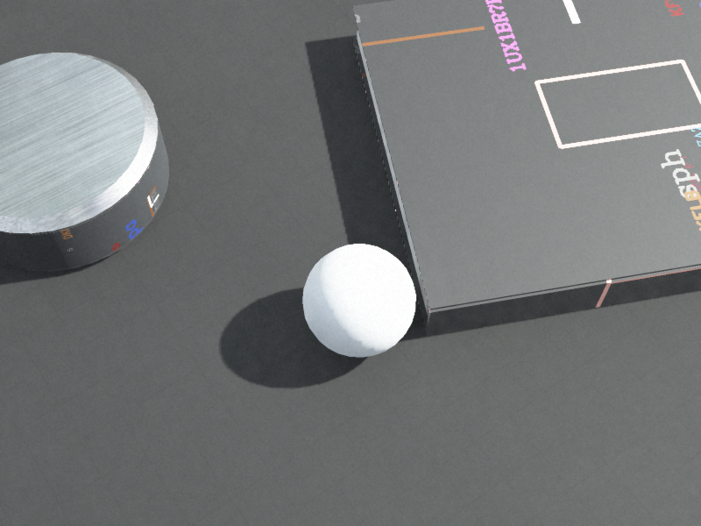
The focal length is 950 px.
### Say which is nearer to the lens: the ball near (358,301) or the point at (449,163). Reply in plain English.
The ball near (358,301), by the look of it.

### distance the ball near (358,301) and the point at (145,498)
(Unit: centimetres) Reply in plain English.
My estimate is 9.8 centimetres.

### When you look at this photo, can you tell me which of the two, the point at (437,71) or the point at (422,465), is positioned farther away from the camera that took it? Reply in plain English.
It would be the point at (437,71).

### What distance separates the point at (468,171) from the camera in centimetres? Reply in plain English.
About 36.4 centimetres.

